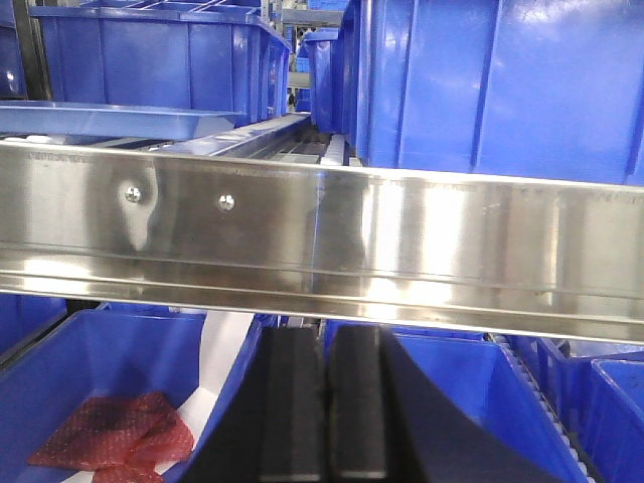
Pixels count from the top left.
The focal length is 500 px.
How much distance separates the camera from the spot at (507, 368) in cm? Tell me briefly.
The spot at (507, 368) sits about 87.9 centimeters away.
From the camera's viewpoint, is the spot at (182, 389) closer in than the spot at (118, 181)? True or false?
False
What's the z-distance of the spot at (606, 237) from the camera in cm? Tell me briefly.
29.8 centimeters.
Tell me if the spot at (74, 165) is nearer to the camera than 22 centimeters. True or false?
False
